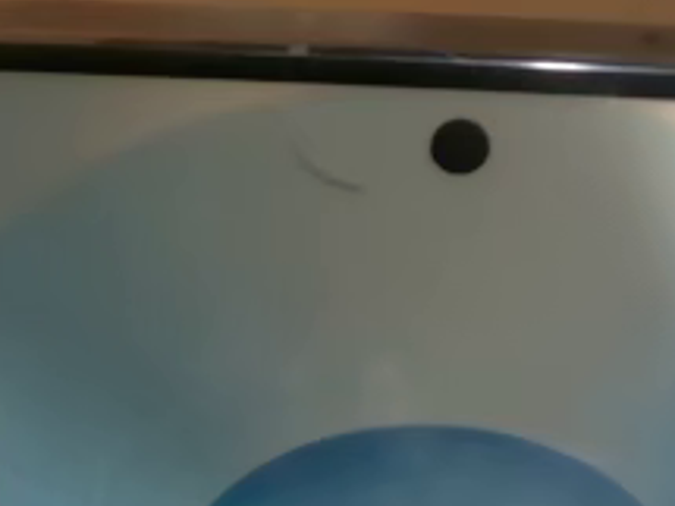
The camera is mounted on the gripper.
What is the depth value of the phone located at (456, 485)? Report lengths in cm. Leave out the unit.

7.2

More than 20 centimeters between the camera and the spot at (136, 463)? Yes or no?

no

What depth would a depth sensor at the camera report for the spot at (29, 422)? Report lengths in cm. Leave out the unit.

7.3

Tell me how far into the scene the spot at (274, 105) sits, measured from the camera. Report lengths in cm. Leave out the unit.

6.2

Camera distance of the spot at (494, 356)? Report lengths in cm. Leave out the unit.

6.7

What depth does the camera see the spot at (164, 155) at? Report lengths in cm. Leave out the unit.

6.4

